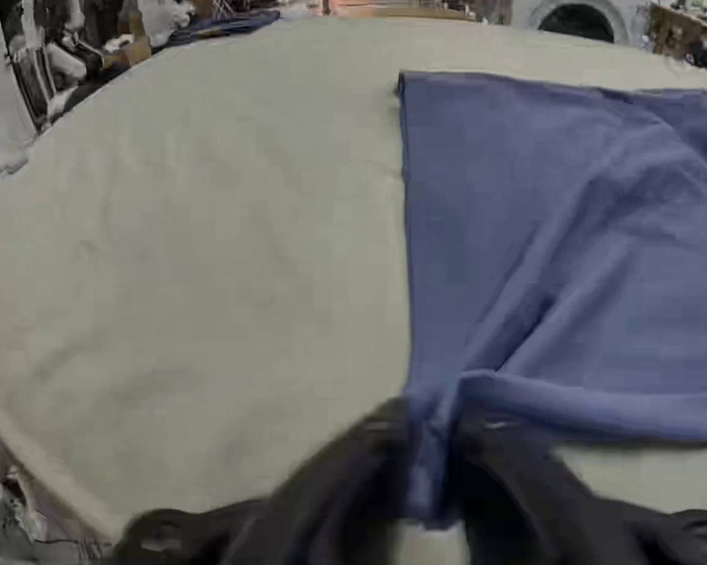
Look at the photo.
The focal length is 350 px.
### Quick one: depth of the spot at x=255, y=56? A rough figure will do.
Somewhere near 546 millimeters.

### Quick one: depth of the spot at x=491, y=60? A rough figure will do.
Somewhere near 462 millimeters.

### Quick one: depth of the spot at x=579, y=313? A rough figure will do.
Somewhere near 164 millimeters.

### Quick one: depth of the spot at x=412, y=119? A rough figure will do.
Somewhere near 309 millimeters.

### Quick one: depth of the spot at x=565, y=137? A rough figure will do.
Somewhere near 270 millimeters.

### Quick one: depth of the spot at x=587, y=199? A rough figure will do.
Somewhere near 208 millimeters.

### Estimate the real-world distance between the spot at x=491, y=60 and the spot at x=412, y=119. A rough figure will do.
Close to 306 millimeters.

